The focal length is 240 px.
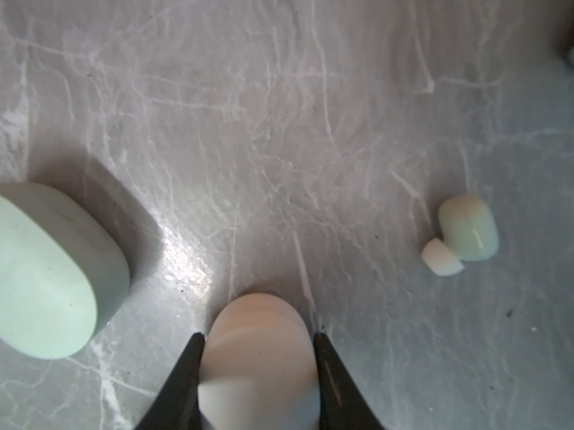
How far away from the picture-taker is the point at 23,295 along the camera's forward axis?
0.219ft

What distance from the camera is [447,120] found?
90mm

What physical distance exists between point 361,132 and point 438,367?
98 millimetres

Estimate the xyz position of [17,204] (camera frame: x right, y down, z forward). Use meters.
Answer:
(-0.080, -0.003, 0.063)

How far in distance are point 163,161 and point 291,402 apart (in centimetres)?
8.6

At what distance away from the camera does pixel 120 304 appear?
88 mm

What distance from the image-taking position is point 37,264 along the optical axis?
6.5 cm

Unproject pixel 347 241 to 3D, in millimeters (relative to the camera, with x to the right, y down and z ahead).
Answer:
(22, 9, 97)

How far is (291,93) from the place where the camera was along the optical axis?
0.08 m

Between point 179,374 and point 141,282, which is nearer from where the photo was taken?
point 179,374

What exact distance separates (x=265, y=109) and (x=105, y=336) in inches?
4.41

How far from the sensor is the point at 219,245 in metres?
0.09

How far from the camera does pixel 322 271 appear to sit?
9.9 cm

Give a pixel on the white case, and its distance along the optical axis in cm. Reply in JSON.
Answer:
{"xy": [257, 371], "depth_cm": 7.5}

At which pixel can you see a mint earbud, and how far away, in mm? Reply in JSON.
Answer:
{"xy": [469, 230], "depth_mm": 85}

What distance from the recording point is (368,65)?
8.4 centimetres

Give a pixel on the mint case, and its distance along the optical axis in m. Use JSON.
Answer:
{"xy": [18, 268], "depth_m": 0.065}

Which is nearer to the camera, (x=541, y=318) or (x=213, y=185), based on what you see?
(x=213, y=185)

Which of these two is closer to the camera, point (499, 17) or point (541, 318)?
point (499, 17)

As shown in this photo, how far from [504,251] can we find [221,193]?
4.32 inches
